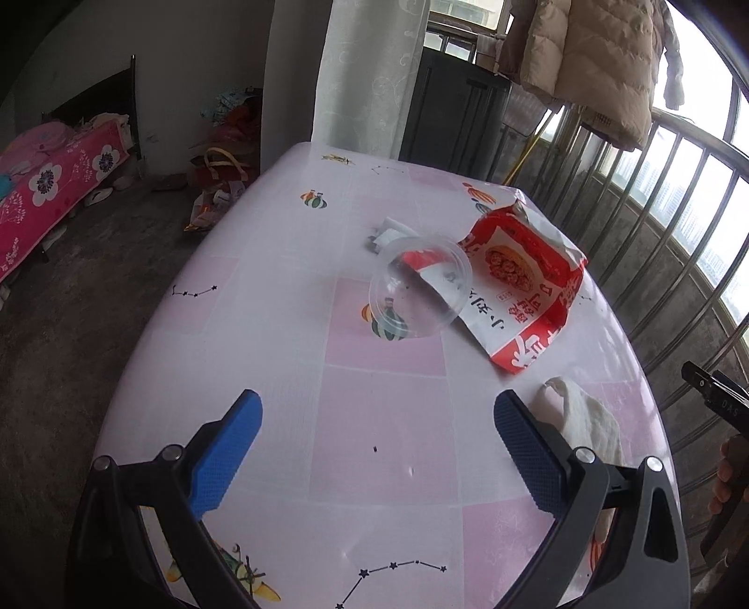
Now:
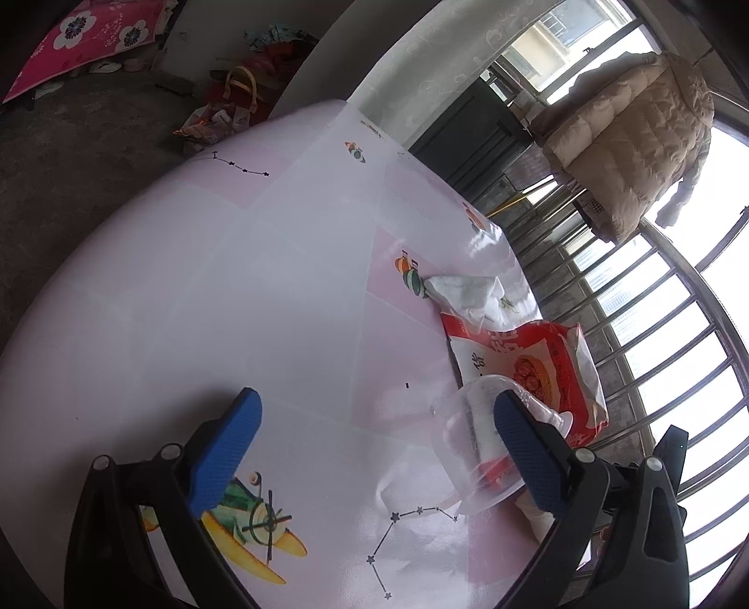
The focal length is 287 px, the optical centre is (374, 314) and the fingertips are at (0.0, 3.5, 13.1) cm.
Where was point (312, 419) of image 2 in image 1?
[273, 502]
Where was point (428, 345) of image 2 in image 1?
[404, 395]
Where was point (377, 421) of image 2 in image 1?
[337, 493]
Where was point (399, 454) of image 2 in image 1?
[366, 518]
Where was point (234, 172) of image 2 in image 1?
[189, 300]
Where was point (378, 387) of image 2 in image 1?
[337, 461]
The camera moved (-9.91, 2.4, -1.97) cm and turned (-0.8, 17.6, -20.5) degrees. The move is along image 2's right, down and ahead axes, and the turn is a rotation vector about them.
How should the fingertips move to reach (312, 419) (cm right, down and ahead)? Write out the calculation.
In image 1: (273, 502)
Lens distortion: too large to triangulate
Depth ≈ 12.4 cm
Right of the camera ≈ -2.8 cm
Down from the camera ≈ 4.8 cm
Offset = (right, down, depth) − fingertips = (-2.8, 4.8, 12.4) − (0.0, 3.5, 13.1) = (-2.8, 1.3, -0.7) cm
If I closed now, would that point be between the fingertips? maybe
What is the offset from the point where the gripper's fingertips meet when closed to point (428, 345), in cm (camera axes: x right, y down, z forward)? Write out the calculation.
In image 1: (404, 395)
Lens distortion: small
Corrected for the turn = (404, 395) rotated by (0.8, -17.6, 20.5) degrees = (286, 383)
Shift in x = 286 − 428 = -142 px
Pixels from centre = 286 − 374 = -88 px
Depth = (focal length × move right − pixels from centre × move ahead) / shift = (287 × (-9.91) − (-88) × (-1.97)) / (-142) = (-2844.17 − 173.36) / (-142) = -3017.53 / (-142) = 21.3 cm
Right of the camera = (x − centre x) × depth / focal length = (428 − 374) × 21.3 / 287 = 4.0 cm
Down from the camera = (y − centre y) × depth / focal length = (345 − 314) × 21.3 / 287 = 2.3 cm
Offset = (right, down, depth) − fingertips = (4.0, 2.3, 21.3) − (0.0, 3.5, 13.1) = (4.0, -1.2, 8.2) cm
If I closed now, would that point be between the fingertips? no
